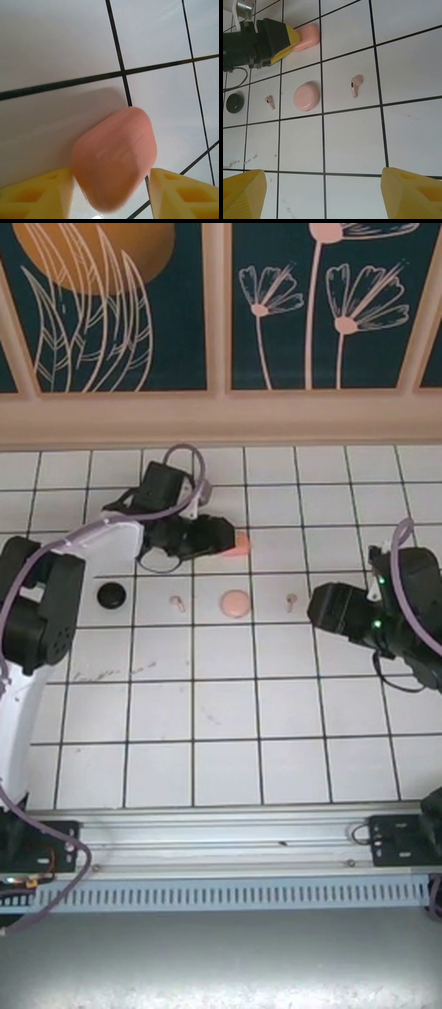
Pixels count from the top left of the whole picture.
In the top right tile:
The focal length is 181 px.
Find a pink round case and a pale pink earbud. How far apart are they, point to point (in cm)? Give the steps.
Pink round case: pixel (306, 96), depth ≈ 31.7 cm
Pale pink earbud: pixel (356, 85), depth ≈ 28.9 cm
Offset across the image ≈ 8.2 cm
Depth offset = 31.7 - 28.9 = 2.8 cm
Straight-line distance = sqrt(offset across the image^2 + depth offset^2) = sqrt(8.2^2 + 2.8^2) = 8.7 cm
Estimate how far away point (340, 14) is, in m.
0.338
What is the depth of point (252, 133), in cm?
39.8
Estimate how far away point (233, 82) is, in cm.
47.2
